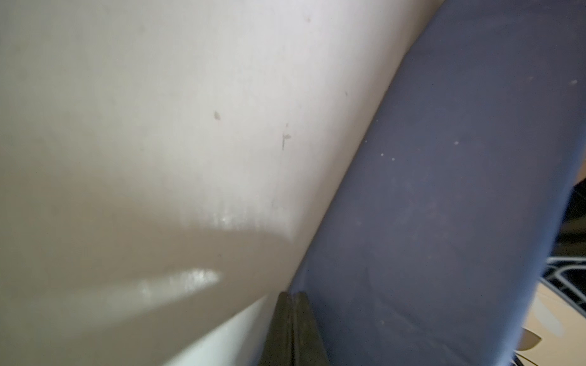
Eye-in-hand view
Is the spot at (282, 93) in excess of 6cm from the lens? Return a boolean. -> True
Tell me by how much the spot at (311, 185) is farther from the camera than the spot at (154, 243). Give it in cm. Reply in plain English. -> Relative to the spot at (154, 243), the spot at (311, 185) is further back by 3.9cm.
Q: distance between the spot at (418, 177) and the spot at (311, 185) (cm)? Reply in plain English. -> The distance separating the spot at (418, 177) and the spot at (311, 185) is roughly 4.7cm.
